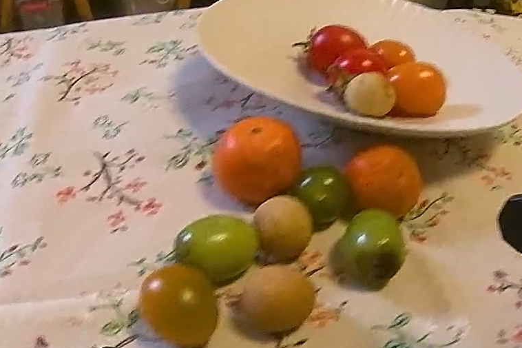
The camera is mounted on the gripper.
Would getting the olive tomato at column 178, row 305 to the white plate at column 242, row 43 involve moving it closer to the camera or farther from the camera?
a: closer b: farther
Answer: b
Direction check: does moving the white plate at column 242, row 43 to the pale round fruit at column 369, row 93 mean going left or right in the image?
a: right b: left
Answer: a
Someone wants to drag the olive tomato at column 178, row 305 to the pale round fruit at column 369, row 93. Do they drag it right or left in the picture?
a: right b: left
Answer: a
Compared to the olive tomato at column 178, row 305, is the white plate at column 242, row 43 down or up on screen?
a: up b: down
Answer: a
Is the olive tomato at column 178, row 305 too wide for the robot's fingers, which open to 2 centimetres?
a: No b: Yes
Answer: b
To put the pale round fruit at column 369, row 93 at the olive tomato at column 178, row 305, which way in the frame must it move? Select up or down.
a: down b: up
Answer: a
